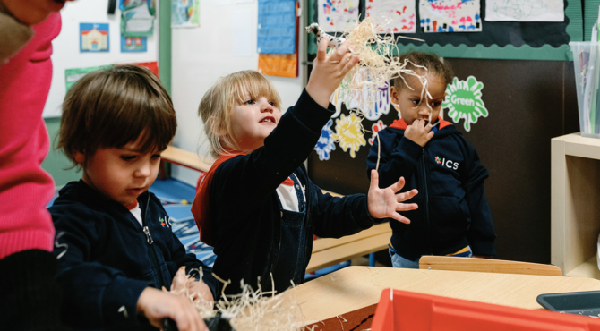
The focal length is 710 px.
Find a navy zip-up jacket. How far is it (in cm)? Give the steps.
Pixel: (262, 210)
Opposite edges: (230, 292), (330, 105)
Size in the image = sqrt((330 - 230)^2 + (292 - 105)^2) = 212 px
Physical size: about 46.4 cm
Depth = focal length * physical size / size in the image = 710 * 46.4 / 212 = 155.4 cm
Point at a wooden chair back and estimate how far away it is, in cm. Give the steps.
Pixel: (487, 266)
Opposite edges: (419, 260), (561, 271)
Size in the image = sqrt((561 - 419)^2 + (271 - 260)^2) = 142 px
Physical size: about 33.1 cm
Depth = focal length * physical size / size in the image = 710 * 33.1 / 142 = 165.5 cm
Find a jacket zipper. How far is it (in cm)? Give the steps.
Pixel: (426, 200)
Opposite edges: (423, 148), (431, 254)
Size in the image = sqrt((431 - 423)^2 + (254 - 148)^2) = 106 px
Physical size: about 30.2 cm
Depth = focal length * physical size / size in the image = 710 * 30.2 / 106 = 202.3 cm
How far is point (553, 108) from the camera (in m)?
2.180
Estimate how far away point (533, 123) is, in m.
2.243
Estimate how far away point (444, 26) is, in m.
2.441
